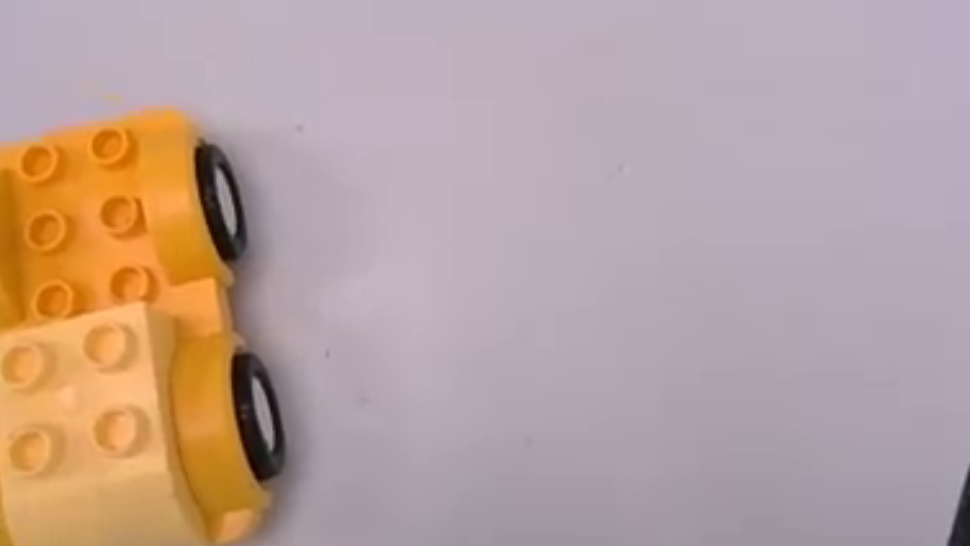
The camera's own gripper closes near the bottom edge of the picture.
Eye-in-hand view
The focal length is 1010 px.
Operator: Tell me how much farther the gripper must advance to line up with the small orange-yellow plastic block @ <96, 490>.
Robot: about 6.8cm
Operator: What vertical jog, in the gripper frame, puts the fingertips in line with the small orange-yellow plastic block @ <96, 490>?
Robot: down: 6.3cm
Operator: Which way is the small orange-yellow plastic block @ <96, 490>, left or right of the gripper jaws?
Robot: left
